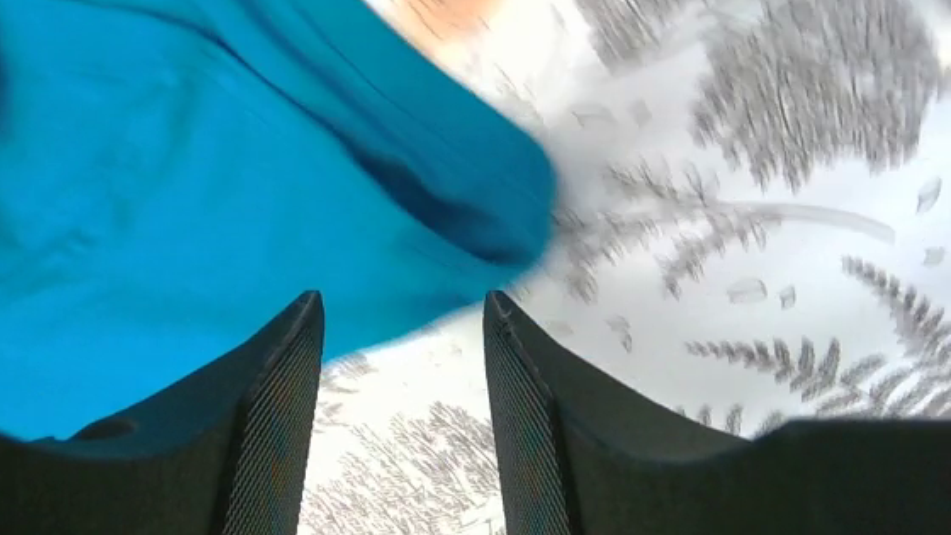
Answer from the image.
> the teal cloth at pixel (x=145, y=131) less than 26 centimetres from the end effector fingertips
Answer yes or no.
yes
